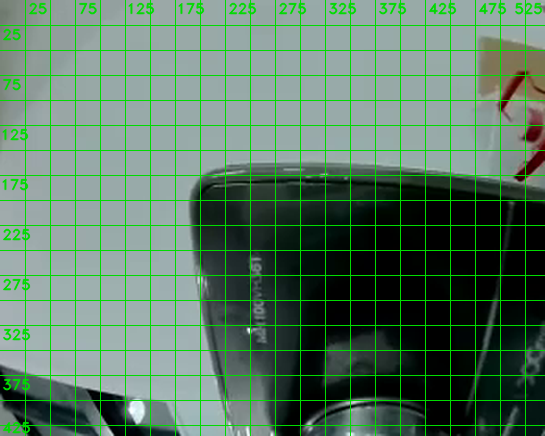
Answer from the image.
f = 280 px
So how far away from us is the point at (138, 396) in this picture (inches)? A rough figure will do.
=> around 47 inches
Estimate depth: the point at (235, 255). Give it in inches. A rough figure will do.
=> around 3 inches
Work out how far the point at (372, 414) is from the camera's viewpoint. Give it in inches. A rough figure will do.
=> around 3 inches
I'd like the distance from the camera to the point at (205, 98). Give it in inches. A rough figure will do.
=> around 35 inches
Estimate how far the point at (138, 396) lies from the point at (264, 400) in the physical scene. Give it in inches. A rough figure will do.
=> around 59 inches
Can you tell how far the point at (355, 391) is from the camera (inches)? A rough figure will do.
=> around 3 inches
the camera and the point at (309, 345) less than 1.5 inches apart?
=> no
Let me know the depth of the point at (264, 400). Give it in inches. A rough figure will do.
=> around 4 inches
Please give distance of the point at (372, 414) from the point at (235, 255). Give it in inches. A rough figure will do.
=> around 3 inches
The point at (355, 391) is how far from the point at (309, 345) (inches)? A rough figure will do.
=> around 1 inch
